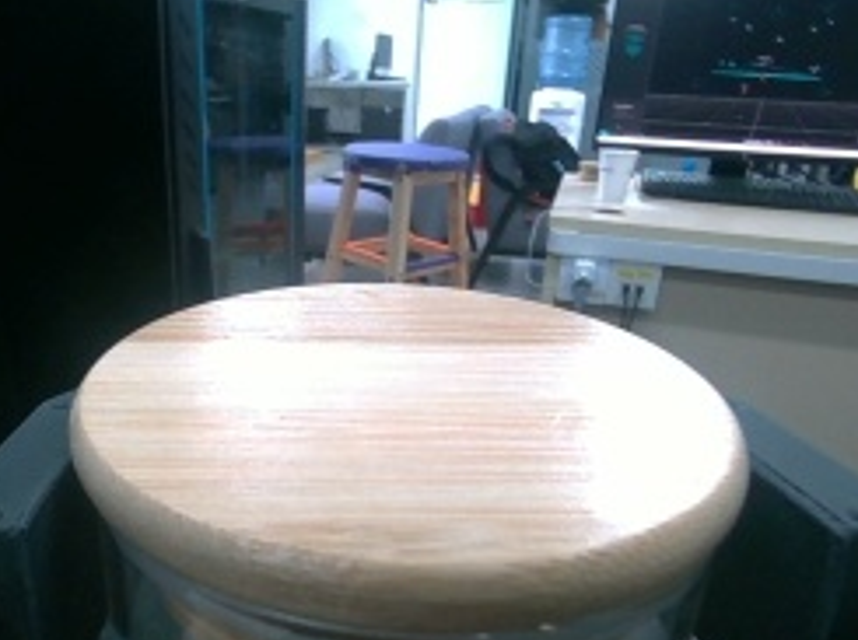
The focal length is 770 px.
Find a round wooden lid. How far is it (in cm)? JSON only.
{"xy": [400, 459], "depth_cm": 6.9}
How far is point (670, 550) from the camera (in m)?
0.060
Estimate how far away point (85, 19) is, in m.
1.113
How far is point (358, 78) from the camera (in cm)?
413.5
